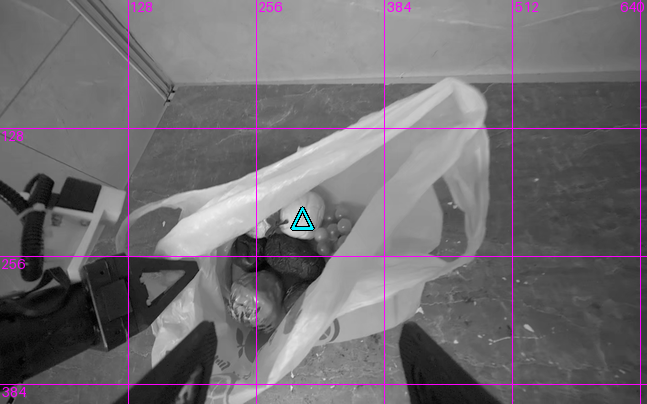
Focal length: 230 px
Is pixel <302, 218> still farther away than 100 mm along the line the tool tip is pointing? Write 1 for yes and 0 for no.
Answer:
1
